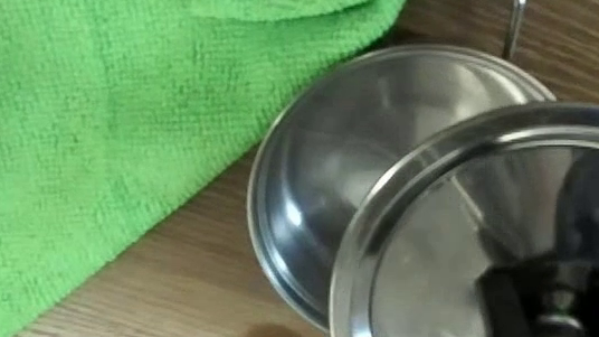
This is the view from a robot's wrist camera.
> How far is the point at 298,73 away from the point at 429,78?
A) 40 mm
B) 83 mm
A) 40 mm
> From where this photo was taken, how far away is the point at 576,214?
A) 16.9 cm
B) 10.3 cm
A) 16.9 cm
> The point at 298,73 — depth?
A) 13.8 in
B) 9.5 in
B) 9.5 in
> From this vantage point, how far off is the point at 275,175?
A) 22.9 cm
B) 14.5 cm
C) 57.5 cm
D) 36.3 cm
A) 22.9 cm
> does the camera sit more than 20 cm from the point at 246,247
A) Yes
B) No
A) Yes
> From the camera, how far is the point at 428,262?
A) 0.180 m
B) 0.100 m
A) 0.180 m
